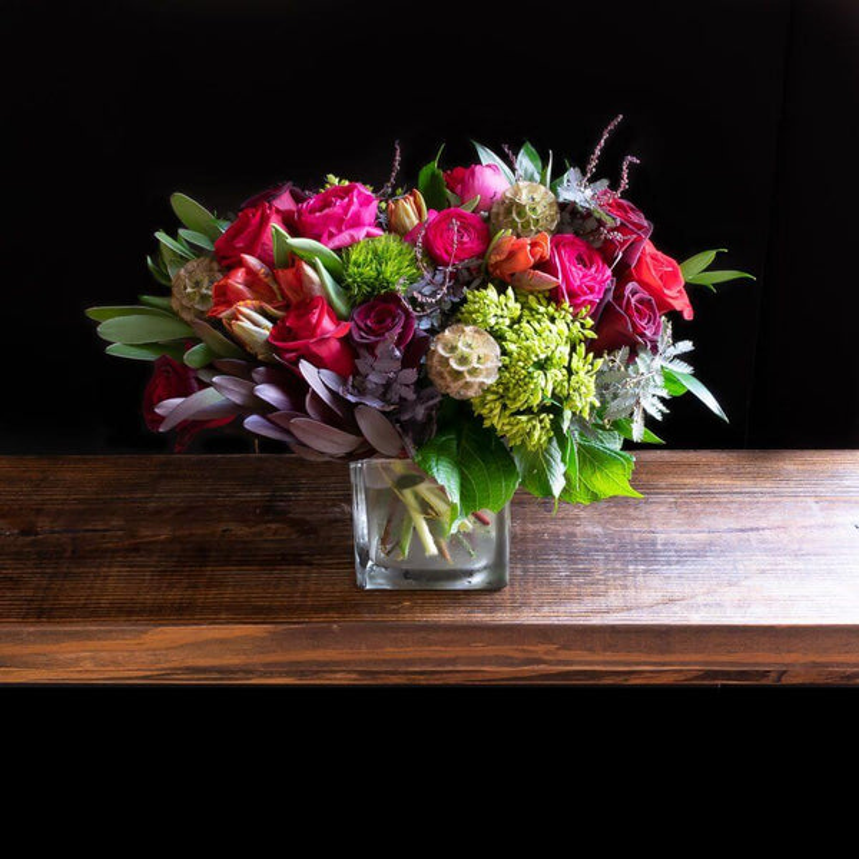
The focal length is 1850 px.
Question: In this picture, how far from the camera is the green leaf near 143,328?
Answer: 142 centimeters.

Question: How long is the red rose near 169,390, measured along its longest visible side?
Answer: 7 centimeters.

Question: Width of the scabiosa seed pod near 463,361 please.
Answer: 5 centimeters.

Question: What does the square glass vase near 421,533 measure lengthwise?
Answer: 14 centimeters.

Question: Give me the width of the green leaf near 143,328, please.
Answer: 2 centimeters.

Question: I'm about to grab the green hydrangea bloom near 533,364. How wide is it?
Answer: 11 centimeters.

